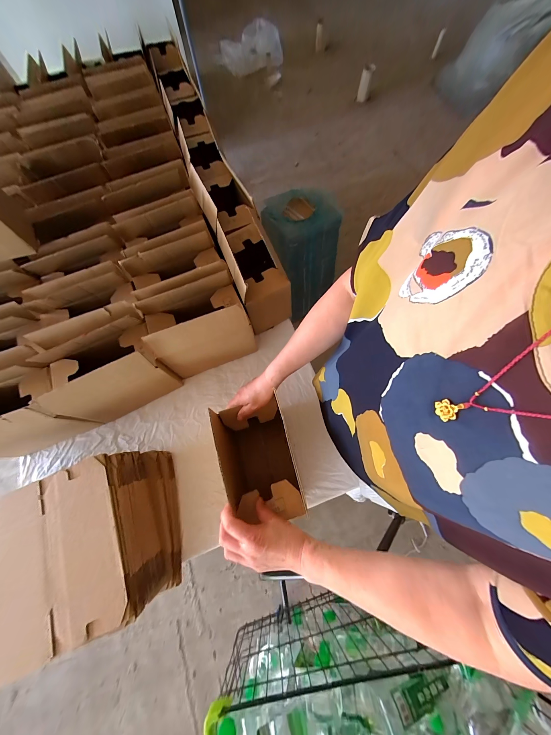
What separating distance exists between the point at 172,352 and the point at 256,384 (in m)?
0.22

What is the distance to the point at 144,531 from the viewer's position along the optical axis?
50.4 centimetres

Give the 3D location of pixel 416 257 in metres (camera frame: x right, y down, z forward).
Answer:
(0.144, -0.112, 0.247)

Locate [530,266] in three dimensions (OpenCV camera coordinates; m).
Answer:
(0.154, -0.061, 0.146)

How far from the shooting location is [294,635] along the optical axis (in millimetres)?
647

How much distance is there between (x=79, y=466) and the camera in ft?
1.60

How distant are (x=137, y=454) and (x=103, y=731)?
1.37 metres

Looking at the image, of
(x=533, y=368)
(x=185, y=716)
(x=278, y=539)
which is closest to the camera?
(x=533, y=368)

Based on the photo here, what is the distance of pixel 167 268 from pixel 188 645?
1511 millimetres

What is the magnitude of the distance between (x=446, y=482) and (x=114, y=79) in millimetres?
1549

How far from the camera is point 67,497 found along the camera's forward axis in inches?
18.74

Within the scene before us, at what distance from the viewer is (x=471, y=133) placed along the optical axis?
0.18 m

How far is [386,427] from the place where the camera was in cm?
29.0

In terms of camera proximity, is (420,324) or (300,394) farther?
(300,394)

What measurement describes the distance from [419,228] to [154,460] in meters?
0.68

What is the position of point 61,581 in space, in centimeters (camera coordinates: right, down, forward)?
(-37.6, 37.6, 42.5)

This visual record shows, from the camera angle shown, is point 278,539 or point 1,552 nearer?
point 278,539

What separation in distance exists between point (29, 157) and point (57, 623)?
1220mm

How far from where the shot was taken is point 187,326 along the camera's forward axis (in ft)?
1.70

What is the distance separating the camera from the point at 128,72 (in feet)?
2.91

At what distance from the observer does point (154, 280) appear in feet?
2.17

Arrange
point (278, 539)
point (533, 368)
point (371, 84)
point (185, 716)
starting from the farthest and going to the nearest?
point (371, 84) > point (185, 716) > point (278, 539) > point (533, 368)

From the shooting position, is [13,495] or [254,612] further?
[254,612]
